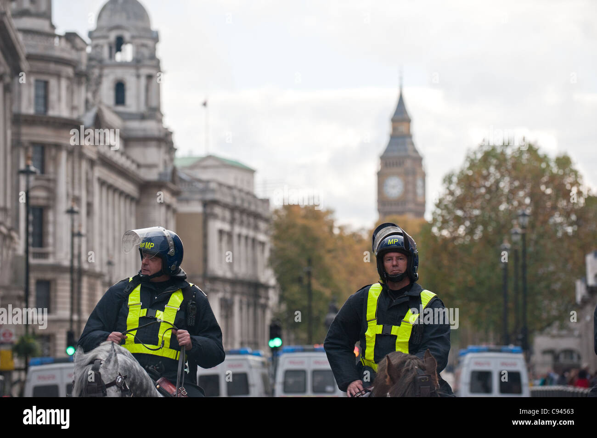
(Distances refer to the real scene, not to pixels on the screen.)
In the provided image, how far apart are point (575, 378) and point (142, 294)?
31.5 meters

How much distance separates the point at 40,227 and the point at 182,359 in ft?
208

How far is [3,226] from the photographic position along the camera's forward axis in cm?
4878

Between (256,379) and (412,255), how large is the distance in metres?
22.9

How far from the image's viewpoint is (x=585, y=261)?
219 feet

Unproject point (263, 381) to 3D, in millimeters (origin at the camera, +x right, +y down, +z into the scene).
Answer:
(-908, 4210, 32688)

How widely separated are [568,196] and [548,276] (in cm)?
457

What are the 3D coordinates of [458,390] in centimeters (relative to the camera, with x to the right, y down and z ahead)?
(414, 445, 3272)

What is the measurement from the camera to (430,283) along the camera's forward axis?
72375 mm

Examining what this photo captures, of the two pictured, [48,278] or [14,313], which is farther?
[48,278]

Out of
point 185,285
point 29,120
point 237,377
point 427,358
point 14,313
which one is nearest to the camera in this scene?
point 427,358

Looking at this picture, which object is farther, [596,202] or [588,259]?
[596,202]

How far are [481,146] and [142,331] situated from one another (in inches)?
2563

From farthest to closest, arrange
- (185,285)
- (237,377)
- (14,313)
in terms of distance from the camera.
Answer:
(14,313)
(237,377)
(185,285)

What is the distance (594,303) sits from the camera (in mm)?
51688

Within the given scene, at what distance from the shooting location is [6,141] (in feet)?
181

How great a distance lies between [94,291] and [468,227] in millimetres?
21599

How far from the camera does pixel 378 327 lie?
22.7ft

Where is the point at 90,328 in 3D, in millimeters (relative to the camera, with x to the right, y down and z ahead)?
(-1167, 612, 7098)

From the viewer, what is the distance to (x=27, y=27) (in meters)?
66.5

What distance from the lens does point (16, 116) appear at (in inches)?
2496

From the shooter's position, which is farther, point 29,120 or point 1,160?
point 29,120

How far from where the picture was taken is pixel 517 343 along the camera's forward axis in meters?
56.4
